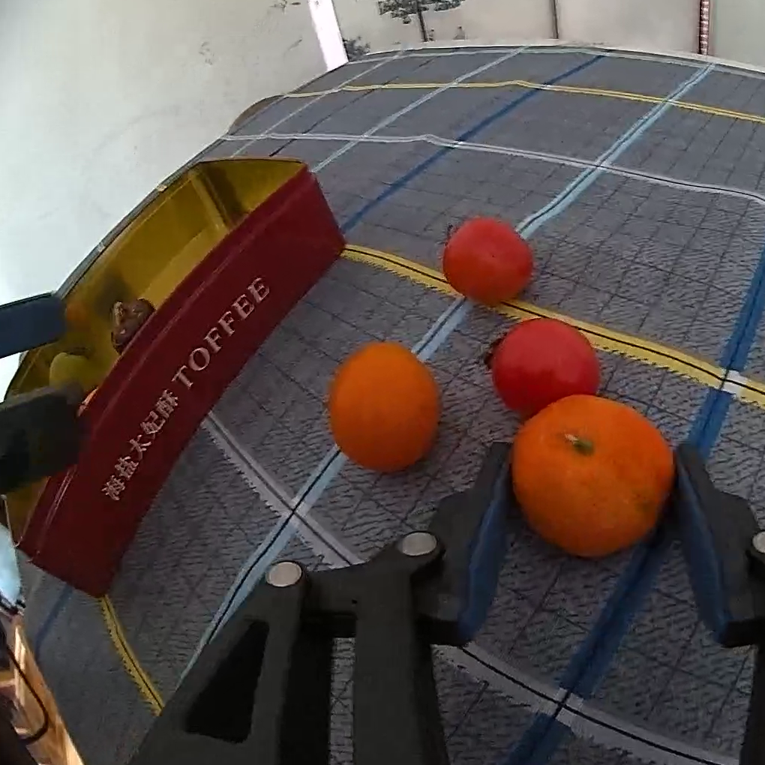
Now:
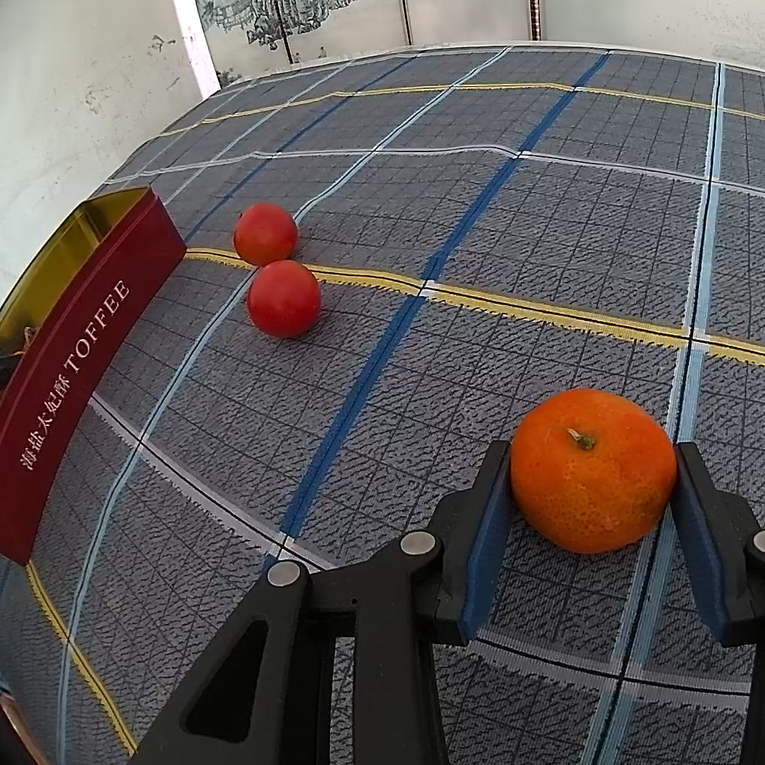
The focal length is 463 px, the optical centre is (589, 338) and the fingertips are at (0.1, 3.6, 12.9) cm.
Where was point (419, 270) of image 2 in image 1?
[718, 355]
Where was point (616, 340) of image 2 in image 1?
out of view
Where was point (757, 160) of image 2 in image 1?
out of view
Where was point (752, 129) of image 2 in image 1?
out of view
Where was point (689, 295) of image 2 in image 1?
out of view
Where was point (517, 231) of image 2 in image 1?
out of view
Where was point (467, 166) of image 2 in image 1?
[736, 217]
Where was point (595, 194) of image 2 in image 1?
out of view
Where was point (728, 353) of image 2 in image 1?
out of view
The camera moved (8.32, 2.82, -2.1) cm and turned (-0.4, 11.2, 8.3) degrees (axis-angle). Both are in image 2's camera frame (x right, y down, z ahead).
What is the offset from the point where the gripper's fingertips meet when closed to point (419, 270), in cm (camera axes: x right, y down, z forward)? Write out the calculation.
Same point in image 1: (718, 355)
Lens distortion: small
With the camera's turn undone = (718, 355) rotated by (0.4, -11.2, -8.3) degrees = (625, 340)
Parallax in x = 625 − 419 = 206 px
Pixels from centre = 625 − 589 = 36 px
Depth = (focal length × move right − pixels from centre × move ahead) ÷ parallax = (463 × 8.32 − 36 × (-2.1)) ÷ 206 = (3852.16 − (-75.6)) ÷ 206 = 3927.76 ÷ 206 = 19.1 cm
Right of the camera ≈ -7.4 cm
Down from the camera ≈ -3.0 cm
Offset = (right, down, depth) − fingertips = (-7.4, -3.0, 19.1) − (0.1, 3.6, 12.9) = (-7.5, -6.6, 6.2) cm
Between the fingers? no
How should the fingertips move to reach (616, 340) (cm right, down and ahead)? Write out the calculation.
Same point in image 1: out of view, so can't triangulate
Depth by eye ≈ 15.9 cm
Right of the camera = (x − centre x) × depth ÷ focal length = (616 − 589) × 15.9 ÷ 463 = 0.9 cm
Down from the camera = (y − centre y) × depth ÷ focal length = (340 − 338) × 15.9 ÷ 463 = 0.1 cm
Offset = (right, down, depth) − fingertips = (0.9, 0.1, 15.9) − (0.1, 3.6, 12.9) = (0.8, -3.5, 3.0) cm
Between the fingers? no
